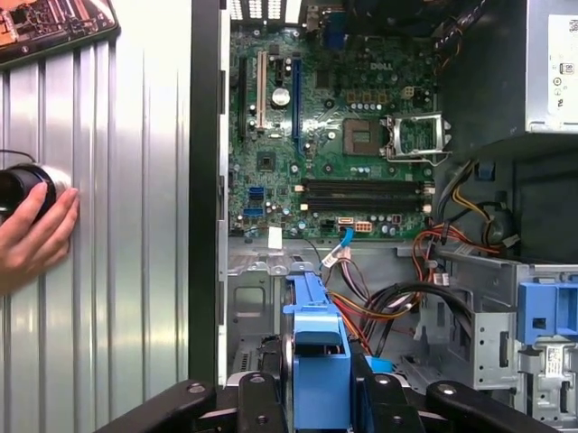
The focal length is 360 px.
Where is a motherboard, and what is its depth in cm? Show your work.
Pixel: (316, 98)
Opposite edges: (329, 237), (334, 40)
Size in the image = √((334 − 329)² + (237 − 40)²) = 197 px
Actual size ≈ 22.9 cm
Depth = focal length × actual size ÷ size in the image = 360 × 22.9 ÷ 197 = 41.8 cm
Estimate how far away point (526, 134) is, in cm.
28.6
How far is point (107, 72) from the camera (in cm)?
41.5
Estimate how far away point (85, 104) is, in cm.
41.4
